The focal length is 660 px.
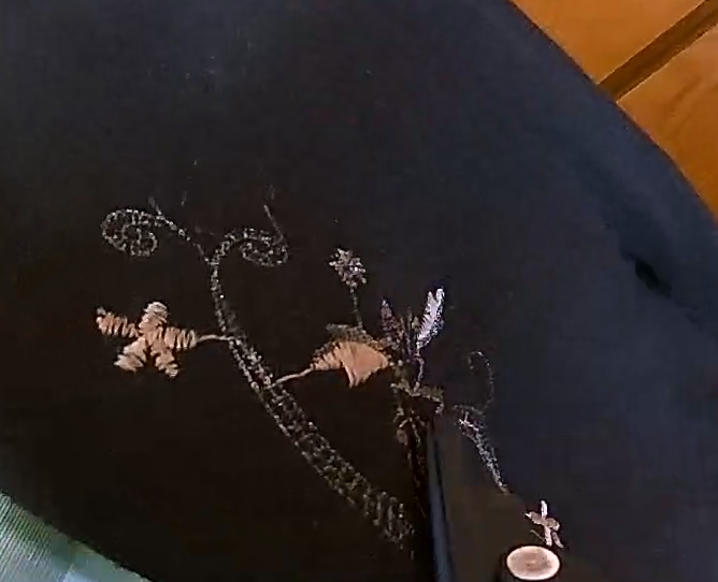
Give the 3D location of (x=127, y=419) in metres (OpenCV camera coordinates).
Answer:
(-0.044, 0.024, 0.118)

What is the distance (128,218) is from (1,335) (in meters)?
0.044

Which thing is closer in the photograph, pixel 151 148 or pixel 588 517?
pixel 151 148

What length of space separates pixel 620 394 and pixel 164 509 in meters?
0.185

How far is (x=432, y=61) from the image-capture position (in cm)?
25.7

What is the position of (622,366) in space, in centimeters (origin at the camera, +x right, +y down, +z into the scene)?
(10.4, 3.1, 24.8)

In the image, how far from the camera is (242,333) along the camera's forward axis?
0.148 m

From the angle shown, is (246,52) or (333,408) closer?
(333,408)

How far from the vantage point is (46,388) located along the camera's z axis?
0.363 ft

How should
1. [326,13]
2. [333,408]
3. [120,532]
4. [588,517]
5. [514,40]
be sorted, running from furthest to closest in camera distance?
[514,40]
[326,13]
[588,517]
[333,408]
[120,532]

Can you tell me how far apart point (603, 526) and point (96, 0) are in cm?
22.7

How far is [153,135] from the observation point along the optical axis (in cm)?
16.1

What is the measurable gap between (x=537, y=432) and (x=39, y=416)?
0.148 m

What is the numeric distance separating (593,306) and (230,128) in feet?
0.520

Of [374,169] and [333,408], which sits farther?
[374,169]

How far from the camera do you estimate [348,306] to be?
175 mm

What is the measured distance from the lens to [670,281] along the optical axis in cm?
30.7

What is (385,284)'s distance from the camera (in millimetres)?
188

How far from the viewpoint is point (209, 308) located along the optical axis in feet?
0.479

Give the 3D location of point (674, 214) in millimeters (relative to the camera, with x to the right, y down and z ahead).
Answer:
(159, -37, 306)

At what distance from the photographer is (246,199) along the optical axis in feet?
0.560

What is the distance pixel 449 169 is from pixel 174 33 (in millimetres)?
108

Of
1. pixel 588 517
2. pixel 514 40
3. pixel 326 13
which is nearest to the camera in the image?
pixel 588 517
